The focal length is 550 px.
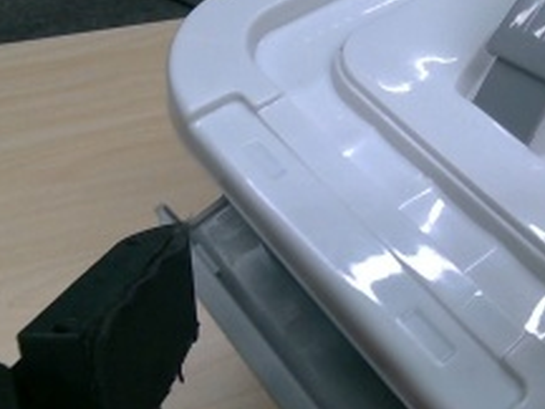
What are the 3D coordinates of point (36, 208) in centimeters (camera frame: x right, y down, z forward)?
(-11.4, 0.2, 28.7)

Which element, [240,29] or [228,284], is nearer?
[228,284]

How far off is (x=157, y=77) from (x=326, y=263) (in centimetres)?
25.7

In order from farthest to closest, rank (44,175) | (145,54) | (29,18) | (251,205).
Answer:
(29,18) → (145,54) → (44,175) → (251,205)

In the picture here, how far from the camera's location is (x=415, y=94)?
0.139m

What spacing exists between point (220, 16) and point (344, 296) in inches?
3.53

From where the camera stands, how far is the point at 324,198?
0.120 meters

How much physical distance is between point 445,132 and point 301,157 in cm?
3.6

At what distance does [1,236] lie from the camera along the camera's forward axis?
278mm

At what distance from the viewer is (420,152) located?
0.421ft

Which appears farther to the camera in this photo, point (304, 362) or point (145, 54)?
point (145, 54)

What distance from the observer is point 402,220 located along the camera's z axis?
11.7 cm

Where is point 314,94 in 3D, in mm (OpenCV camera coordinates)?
(11, -28, 144)

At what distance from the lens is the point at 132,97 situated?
331 mm

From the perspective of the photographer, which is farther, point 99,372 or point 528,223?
point 528,223

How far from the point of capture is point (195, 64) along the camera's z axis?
5.74 inches

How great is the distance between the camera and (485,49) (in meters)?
0.150

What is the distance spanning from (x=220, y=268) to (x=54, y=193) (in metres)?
0.195

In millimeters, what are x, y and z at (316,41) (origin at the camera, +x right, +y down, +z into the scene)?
(13, -46, 156)

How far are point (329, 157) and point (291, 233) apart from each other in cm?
2.2

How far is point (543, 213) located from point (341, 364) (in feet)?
0.169

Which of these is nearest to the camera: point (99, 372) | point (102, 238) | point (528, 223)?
point (99, 372)

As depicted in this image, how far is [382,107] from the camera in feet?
0.449
